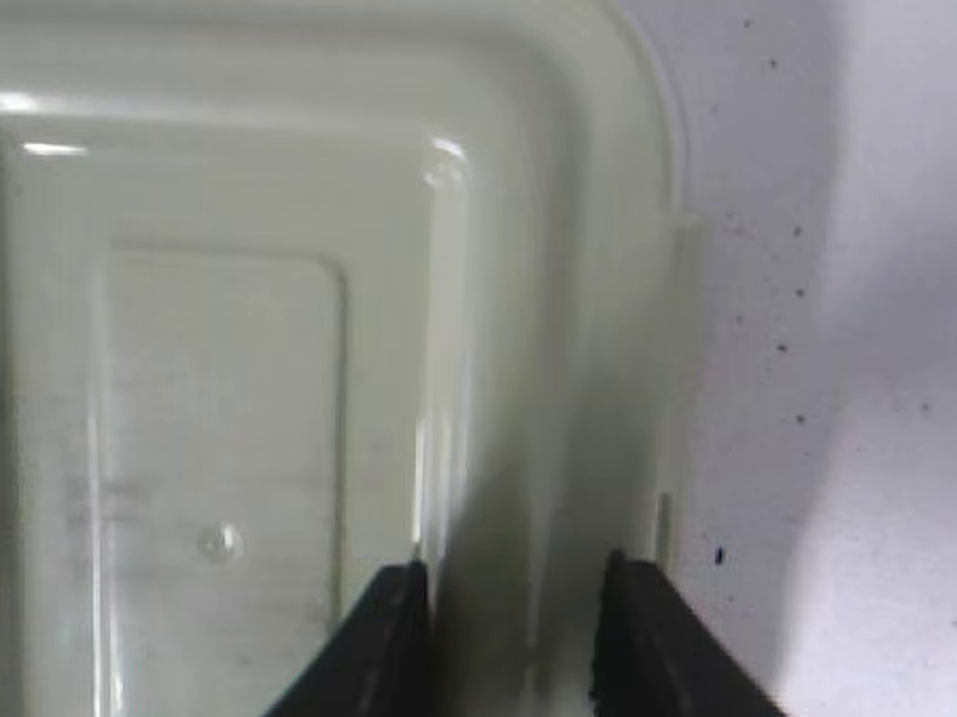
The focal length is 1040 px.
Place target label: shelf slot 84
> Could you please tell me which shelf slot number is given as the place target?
Slot 84
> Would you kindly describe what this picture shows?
A close-up from above shows a pale greenish plastic lid or container with rounded corners on a speckled, light-coloured surface, with two dark gripper fingers at the bottom edge.
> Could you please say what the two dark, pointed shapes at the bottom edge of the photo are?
The gripper's fingers
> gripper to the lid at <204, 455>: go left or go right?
Left.
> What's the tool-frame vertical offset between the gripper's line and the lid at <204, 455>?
1.6 centimeters up.
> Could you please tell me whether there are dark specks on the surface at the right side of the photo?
Yes, there are.
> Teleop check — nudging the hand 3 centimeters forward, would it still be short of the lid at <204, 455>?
No.
